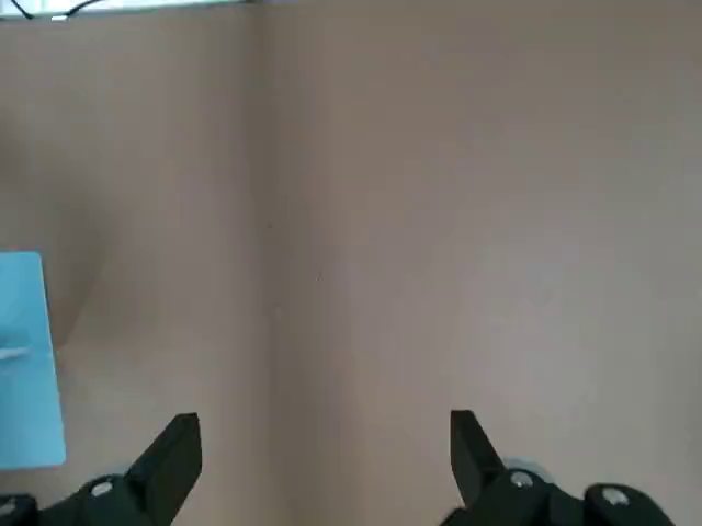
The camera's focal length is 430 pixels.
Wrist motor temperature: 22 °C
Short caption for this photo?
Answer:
Open gripper facing a bare wall corner
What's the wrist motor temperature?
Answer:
The wrist motor is at 22 °C.
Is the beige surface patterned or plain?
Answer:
Mostly plain, with a few tiny specks
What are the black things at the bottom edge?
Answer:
The gripper's two fingers
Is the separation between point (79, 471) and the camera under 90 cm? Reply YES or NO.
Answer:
YES.
